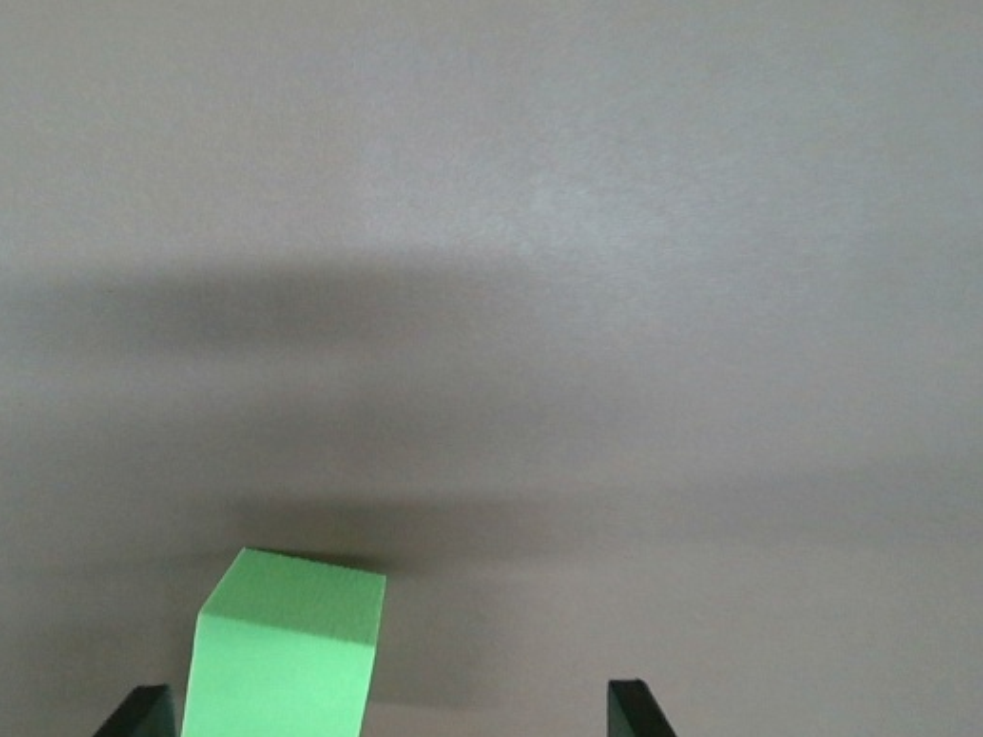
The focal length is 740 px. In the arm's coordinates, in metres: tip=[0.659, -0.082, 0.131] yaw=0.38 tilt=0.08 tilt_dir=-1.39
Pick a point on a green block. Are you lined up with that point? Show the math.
Green block: at (288, 625)
Spot straight below the gripper: (416, 507)
Error right in the image ≈ -0.042 m
Error up in the image ≈ -0.025 m
Image right, in the arm's axes = (cos(yaw), sin(yaw)) = (cos(0.38), sin(0.38)) = (0.929, 0.371)
Image up, in the arm's axes = (-sin(yaw), cos(yaw)) = (-0.371, 0.929)
Move = error right × image right + error up × image up = -0.042 × (0.929, 0.371) + (-0.025) × (-0.371, 0.929) = (-0.030, -0.039) m
New position = tip + move = (0.659, -0.082) + (-0.030, -0.039) = (0.629, -0.121) m
Length of the move = √((-0.030)² + (-0.039)²) = 0.049 m
Lined up (within 0.02 m)? 0.049 ≥ 0.02, so no
